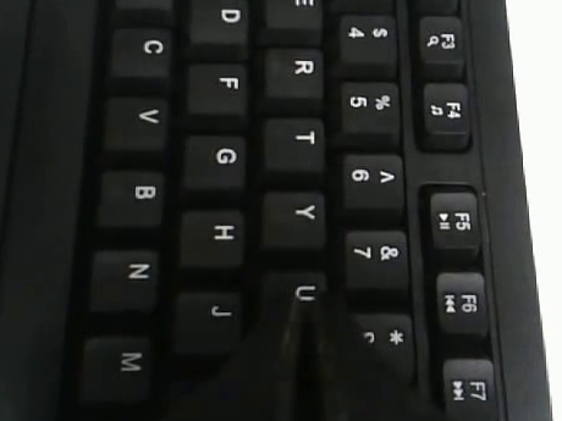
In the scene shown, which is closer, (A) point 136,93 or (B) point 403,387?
(B) point 403,387

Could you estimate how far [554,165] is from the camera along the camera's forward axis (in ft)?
0.557

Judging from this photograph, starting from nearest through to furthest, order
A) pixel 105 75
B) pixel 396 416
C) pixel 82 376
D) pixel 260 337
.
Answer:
1. pixel 396 416
2. pixel 260 337
3. pixel 82 376
4. pixel 105 75

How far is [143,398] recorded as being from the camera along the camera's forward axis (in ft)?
0.424

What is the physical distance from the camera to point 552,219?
166mm

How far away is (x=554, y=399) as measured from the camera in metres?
0.154

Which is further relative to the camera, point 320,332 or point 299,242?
point 299,242

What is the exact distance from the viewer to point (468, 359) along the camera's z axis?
133mm

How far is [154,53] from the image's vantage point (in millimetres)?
151

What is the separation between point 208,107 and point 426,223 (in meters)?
0.060

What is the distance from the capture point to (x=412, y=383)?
132 millimetres

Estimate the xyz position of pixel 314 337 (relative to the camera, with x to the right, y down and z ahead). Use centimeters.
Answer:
(0.5, 2.0, 9.7)

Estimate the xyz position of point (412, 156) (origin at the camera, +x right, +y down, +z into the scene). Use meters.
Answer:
(0.032, -0.013, 0.147)

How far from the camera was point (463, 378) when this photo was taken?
5.19 inches

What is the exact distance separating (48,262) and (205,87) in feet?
0.181

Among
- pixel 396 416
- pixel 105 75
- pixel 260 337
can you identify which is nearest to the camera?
pixel 396 416

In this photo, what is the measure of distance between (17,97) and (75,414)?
78 mm

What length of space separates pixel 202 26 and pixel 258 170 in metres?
0.041

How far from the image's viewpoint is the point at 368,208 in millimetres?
141

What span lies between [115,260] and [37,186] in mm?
27

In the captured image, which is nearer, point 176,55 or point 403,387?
point 403,387

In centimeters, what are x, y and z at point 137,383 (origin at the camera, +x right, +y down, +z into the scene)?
(-3.0, 3.7, 13.0)

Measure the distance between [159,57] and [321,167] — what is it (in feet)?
0.162
